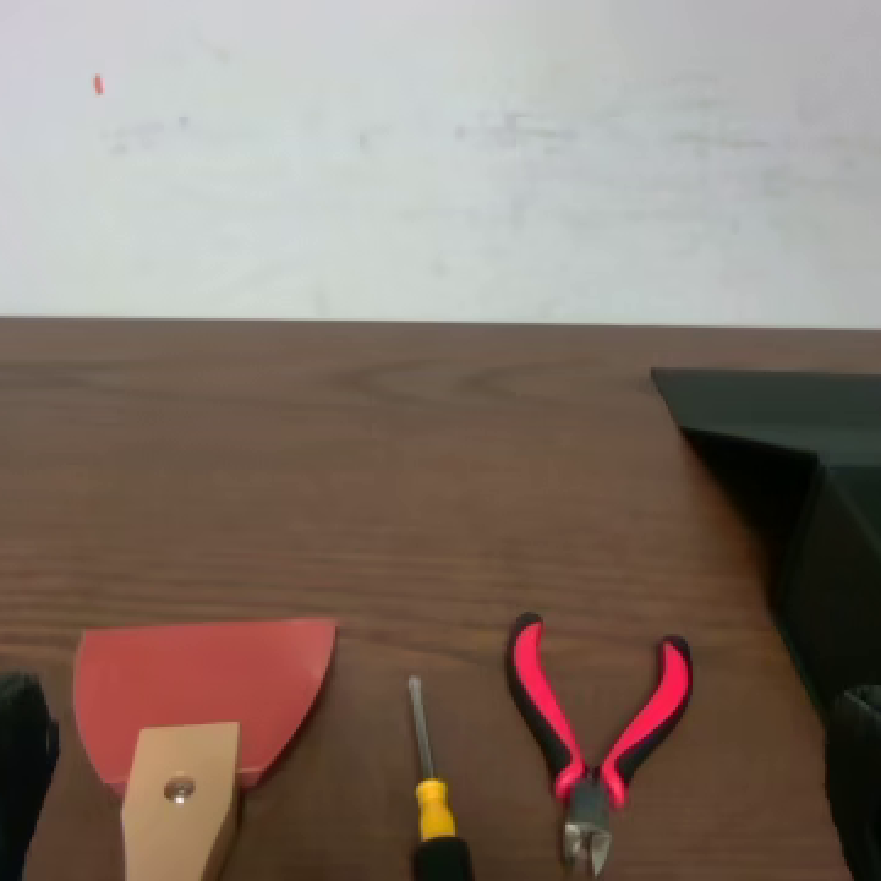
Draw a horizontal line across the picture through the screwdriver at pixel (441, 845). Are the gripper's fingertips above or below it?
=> The gripper's fingertips appear above the screwdriver at pixel (441, 845) in the picture.
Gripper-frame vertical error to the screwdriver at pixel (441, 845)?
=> It's 146 millimetres down in the gripper's frame.
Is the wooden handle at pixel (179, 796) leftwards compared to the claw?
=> Yes
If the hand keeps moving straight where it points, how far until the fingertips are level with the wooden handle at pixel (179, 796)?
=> The wooden handle at pixel (179, 796): 108 millimetres.
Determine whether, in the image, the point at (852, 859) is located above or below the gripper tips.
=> In the image, the point at (852, 859) is below the gripper tips.
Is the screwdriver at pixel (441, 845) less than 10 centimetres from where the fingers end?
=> No
